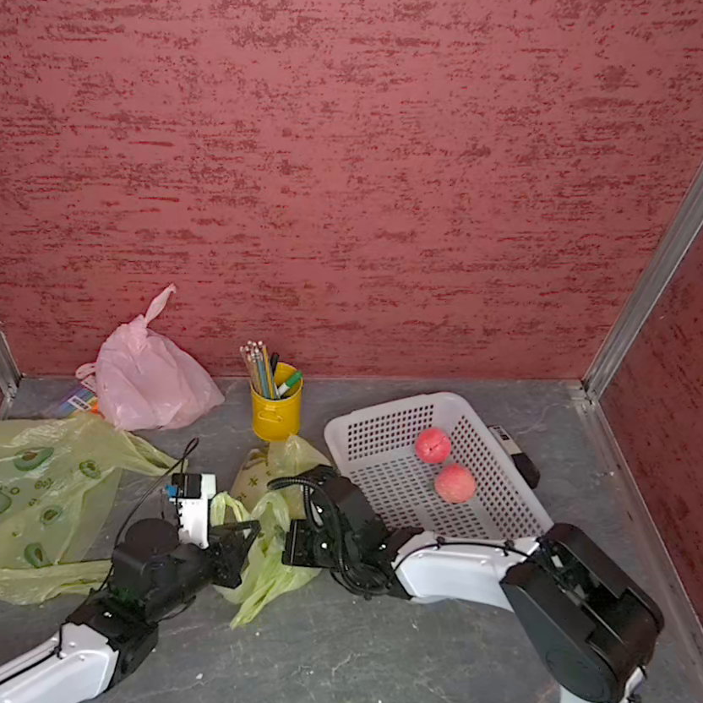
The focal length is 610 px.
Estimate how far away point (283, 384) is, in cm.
110.5
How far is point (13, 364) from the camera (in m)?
1.24
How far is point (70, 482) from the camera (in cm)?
103.0
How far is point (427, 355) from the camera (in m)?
1.21
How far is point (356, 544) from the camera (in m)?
0.75
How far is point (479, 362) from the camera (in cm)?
122.7
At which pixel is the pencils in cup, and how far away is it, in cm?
(274, 378), 110.1 cm
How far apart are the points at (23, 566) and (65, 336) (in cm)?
47.5
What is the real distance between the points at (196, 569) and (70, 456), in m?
0.45
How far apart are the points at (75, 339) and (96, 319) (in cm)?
7.4
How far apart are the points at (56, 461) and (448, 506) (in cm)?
68.0
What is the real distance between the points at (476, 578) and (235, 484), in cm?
46.7
